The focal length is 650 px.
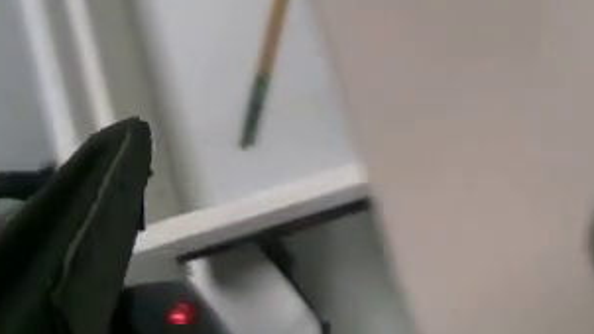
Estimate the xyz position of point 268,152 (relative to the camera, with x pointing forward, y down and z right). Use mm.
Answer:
(639, -15, -27)

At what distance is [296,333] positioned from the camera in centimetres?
78.1

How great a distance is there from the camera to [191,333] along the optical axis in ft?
2.59

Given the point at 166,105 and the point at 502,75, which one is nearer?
the point at 502,75

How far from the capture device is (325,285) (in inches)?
37.51

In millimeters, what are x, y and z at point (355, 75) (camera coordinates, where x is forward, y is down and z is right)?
(222, -32, 21)

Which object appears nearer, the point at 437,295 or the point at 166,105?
the point at 437,295

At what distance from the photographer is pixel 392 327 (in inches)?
37.32

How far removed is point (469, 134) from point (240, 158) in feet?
1.44

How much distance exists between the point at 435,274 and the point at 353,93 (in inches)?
2.66

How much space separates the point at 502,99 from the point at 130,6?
533 millimetres

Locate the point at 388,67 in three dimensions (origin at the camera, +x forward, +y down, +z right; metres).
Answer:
(0.222, -0.035, 0.032)

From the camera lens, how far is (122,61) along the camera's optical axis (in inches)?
23.72

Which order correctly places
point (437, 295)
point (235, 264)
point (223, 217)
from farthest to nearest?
1. point (235, 264)
2. point (223, 217)
3. point (437, 295)

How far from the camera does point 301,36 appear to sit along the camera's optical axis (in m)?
0.65

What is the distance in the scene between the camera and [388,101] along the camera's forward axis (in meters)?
0.22

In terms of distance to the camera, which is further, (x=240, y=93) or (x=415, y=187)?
(x=240, y=93)

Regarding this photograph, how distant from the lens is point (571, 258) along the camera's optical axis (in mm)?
208

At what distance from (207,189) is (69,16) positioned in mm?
205

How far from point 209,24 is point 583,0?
0.48 m

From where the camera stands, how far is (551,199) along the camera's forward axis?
0.693 ft

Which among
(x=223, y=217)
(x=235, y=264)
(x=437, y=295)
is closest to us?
(x=437, y=295)

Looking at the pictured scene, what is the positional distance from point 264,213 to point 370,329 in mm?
491
